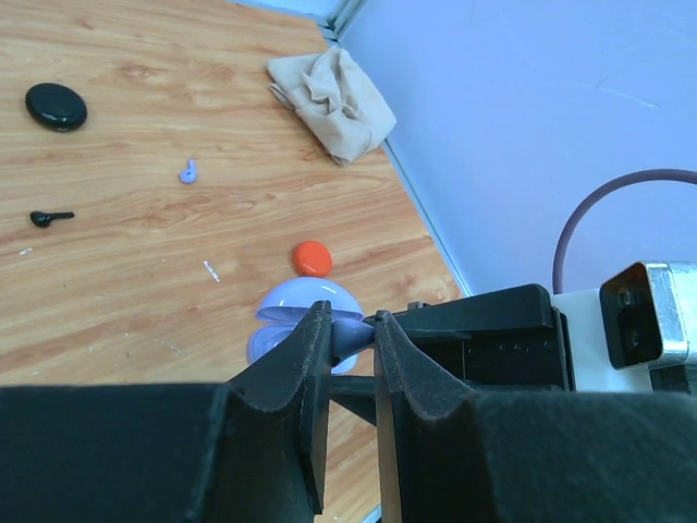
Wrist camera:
Question: Looking at this photo, would you say point [193, 195] is nearer to the camera than point [381, 153]?
1. Yes
2. No
Answer: 1.

Question: I'm wondering how far point [193, 195] is from point [29, 255].
1. 16 cm
2. 8 cm
Answer: 1.

Question: Give me the range from the camera to point [525, 207].
1. 199 cm
2. 342 cm
3. 68 cm
4. 116 cm
Answer: 3.

Question: closer to camera: point [29, 255] or point [540, 148]?
1. point [29, 255]
2. point [540, 148]
Answer: 1.

Question: What's the camera's distance to point [74, 256]?
1. 66 cm
2. 37 cm
3. 116 cm
Answer: 2.

Question: Point [525, 207] from point [381, 153], distance?
1. 13 cm
2. 25 cm
Answer: 2.

Question: Camera distance of point [613, 160]?
1. 58 cm
2. 87 cm
3. 26 cm
4. 39 cm
Answer: 1.

Question: Can you estimate how far point [74, 256] is from point [613, 160]?
1. 65 cm
2. 34 cm
Answer: 1.

